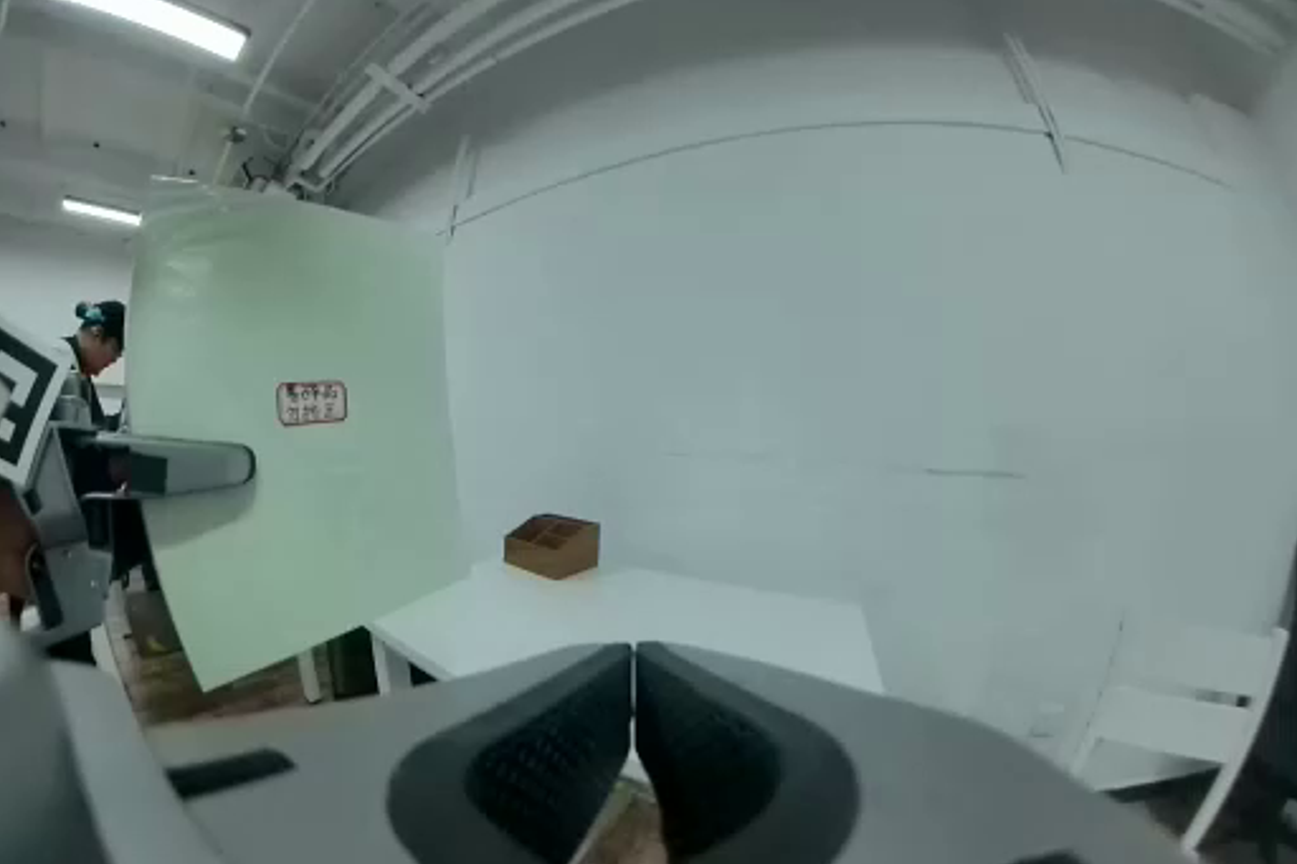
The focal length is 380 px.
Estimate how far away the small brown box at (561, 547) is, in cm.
97.0
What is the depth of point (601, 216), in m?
1.28
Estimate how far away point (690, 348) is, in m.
1.13
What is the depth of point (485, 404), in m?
1.53
